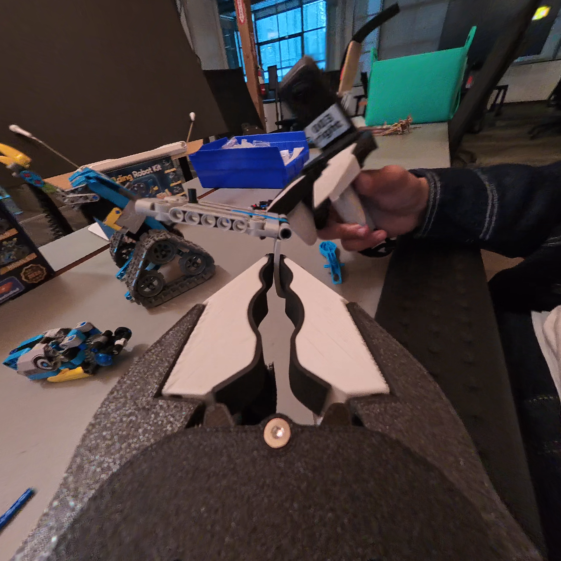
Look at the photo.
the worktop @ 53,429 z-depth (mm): 199
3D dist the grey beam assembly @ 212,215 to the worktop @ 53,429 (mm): 237
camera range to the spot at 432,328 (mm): 211
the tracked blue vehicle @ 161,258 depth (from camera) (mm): 302
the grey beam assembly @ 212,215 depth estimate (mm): 120
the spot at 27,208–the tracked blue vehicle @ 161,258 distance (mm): 3891
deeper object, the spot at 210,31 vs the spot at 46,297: spot at 210,31
